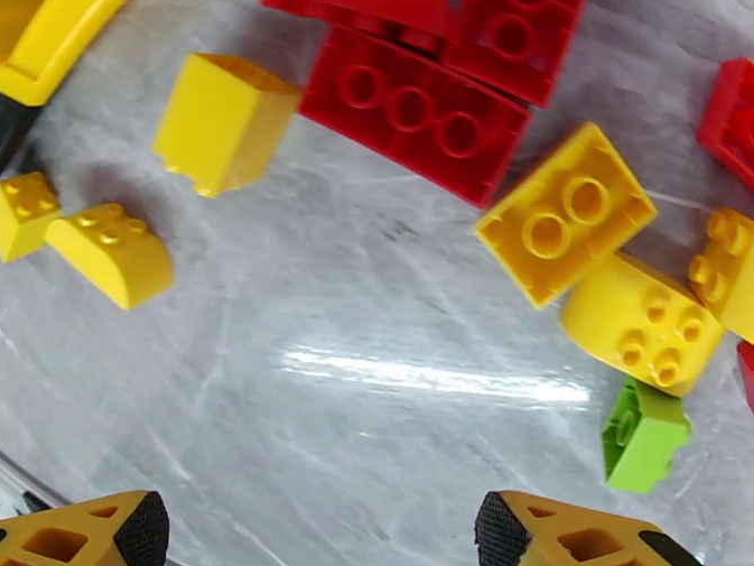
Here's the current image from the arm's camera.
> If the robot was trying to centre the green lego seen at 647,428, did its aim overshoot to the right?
no
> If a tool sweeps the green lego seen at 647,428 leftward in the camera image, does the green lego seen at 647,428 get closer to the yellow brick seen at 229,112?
yes
